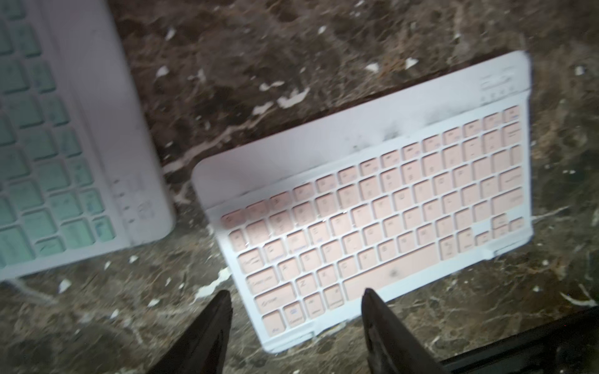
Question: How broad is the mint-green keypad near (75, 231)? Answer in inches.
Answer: 0.6 in.

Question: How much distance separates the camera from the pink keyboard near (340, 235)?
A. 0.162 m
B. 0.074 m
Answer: A

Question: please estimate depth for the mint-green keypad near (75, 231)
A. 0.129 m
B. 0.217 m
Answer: A

